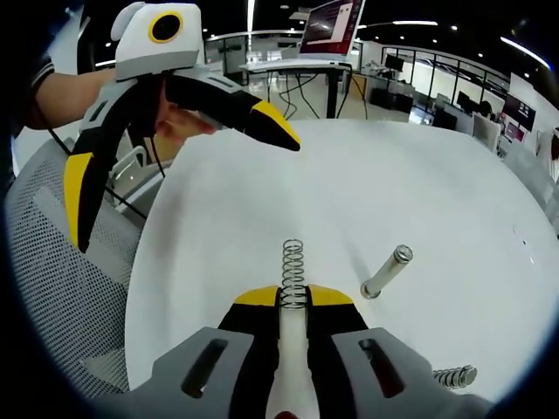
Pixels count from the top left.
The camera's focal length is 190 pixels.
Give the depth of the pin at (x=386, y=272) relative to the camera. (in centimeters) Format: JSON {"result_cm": 9.7}
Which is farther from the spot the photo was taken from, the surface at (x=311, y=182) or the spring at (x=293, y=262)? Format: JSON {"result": "surface at (x=311, y=182)"}
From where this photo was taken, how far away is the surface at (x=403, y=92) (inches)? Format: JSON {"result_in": 135.0}
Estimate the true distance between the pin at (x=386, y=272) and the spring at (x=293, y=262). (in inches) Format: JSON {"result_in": 3.0}
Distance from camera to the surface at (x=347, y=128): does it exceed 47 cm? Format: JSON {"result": false}
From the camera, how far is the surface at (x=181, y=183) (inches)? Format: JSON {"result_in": 9.3}
